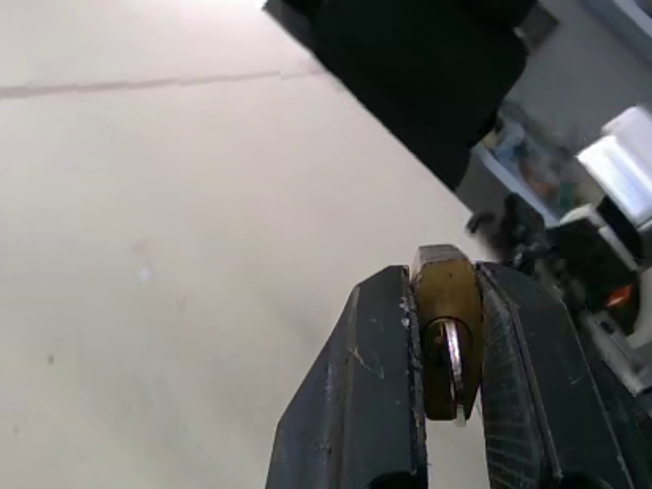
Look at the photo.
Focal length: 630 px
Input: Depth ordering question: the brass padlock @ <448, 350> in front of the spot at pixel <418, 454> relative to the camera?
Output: No
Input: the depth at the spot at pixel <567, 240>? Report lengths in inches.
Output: Around 9.7 inches
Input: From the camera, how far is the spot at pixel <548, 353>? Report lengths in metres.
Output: Around 0.069 metres
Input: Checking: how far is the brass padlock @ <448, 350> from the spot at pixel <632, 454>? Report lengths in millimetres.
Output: Around 30 millimetres
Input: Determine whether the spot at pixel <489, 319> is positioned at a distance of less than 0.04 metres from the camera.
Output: No
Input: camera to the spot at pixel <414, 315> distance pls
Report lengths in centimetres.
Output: Around 8.2 centimetres
